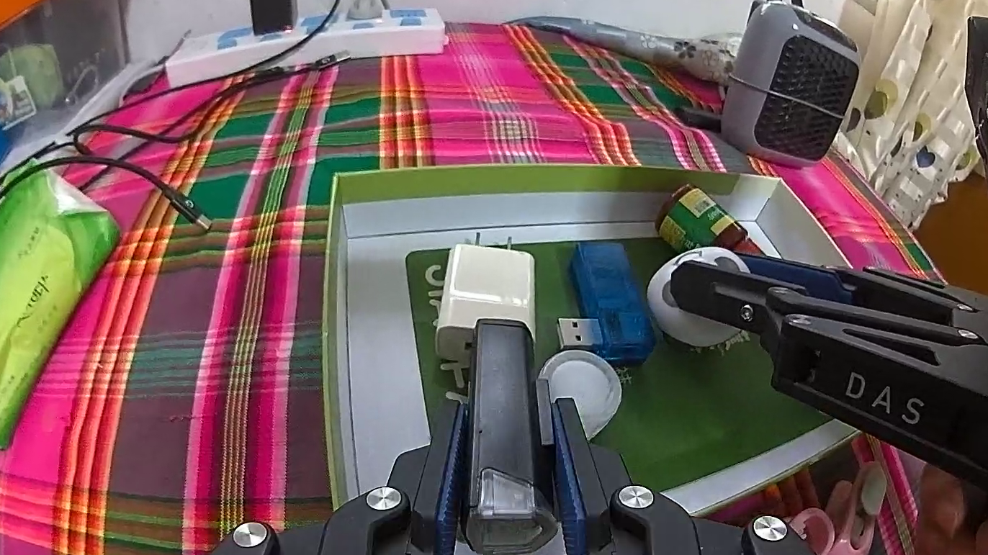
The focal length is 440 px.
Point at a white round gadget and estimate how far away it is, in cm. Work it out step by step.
Pixel: (586, 378)
Endpoints: (553, 354), (612, 416)
Size in the image = sqrt((612 - 553)^2 + (416 - 354)^2) = 86 px
Actual size: about 2.7 cm
Distance from the camera = focal length * actual size / size in the image = 440 * 2.7 / 86 = 13.8 cm
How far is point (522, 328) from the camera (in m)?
0.13
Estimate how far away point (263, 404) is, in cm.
13.5
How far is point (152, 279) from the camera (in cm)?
15.8
